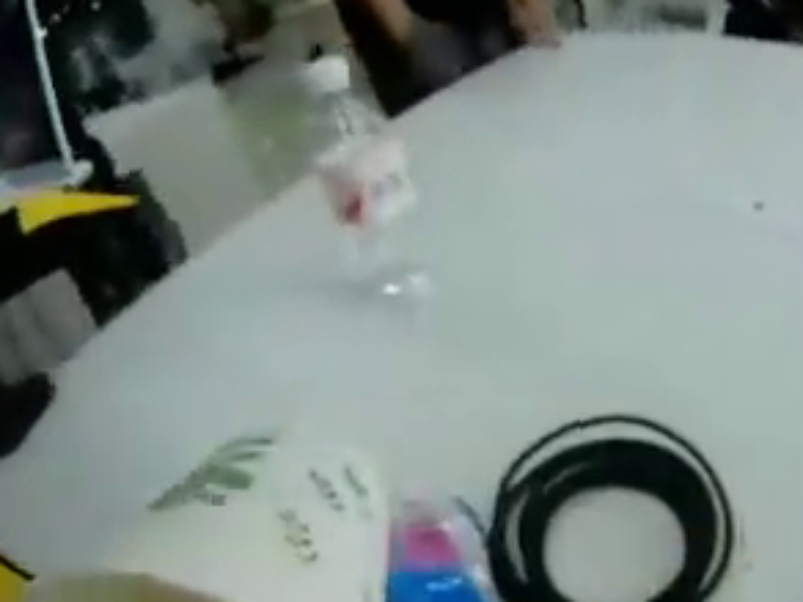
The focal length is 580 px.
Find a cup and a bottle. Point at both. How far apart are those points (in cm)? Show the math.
Cup: pixel (246, 573), depth ≈ 8.5 cm
Bottle: pixel (364, 163), depth ≈ 36.3 cm
Offset across the image ≈ 17.4 cm
Depth offset = 36.3 - 8.5 = 27.8 cm
Distance = √(offset across the image² + depth offset²) = √(17.4² + 27.8²) = 32.8 cm
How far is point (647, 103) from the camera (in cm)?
55.9
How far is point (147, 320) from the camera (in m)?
0.541
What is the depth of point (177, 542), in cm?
8.7
